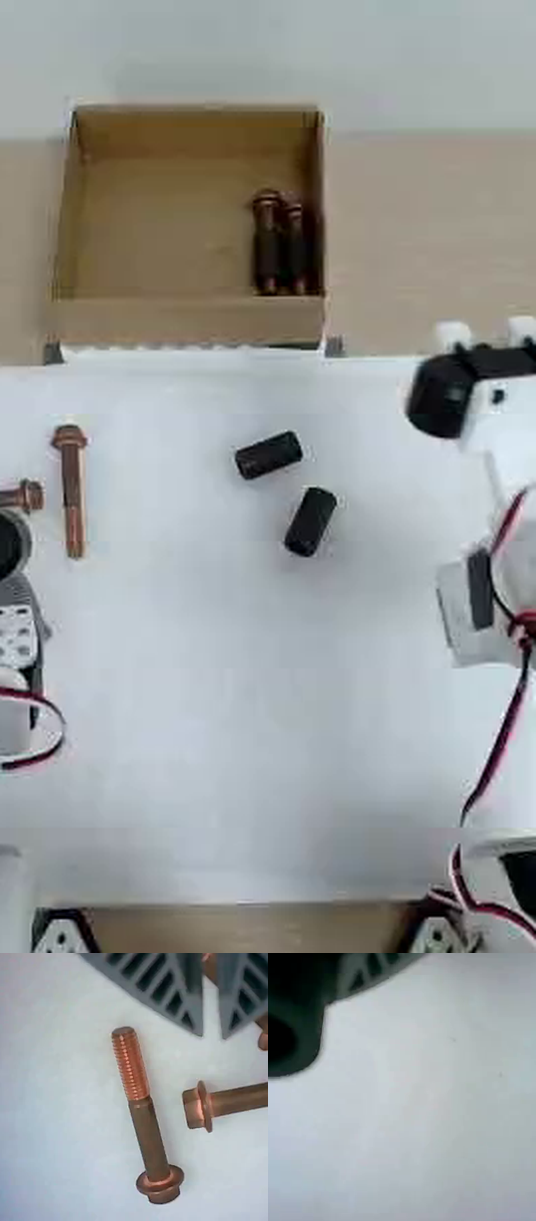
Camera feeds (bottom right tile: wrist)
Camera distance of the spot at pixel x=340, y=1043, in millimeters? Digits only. 230
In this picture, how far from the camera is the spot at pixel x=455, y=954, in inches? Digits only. 8.5
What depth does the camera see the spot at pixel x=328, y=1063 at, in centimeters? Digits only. 23.3
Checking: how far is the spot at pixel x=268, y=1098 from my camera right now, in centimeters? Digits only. 24.0
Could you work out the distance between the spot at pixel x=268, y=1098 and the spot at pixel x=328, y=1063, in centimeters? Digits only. 5.5
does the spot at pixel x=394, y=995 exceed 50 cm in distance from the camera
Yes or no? No.
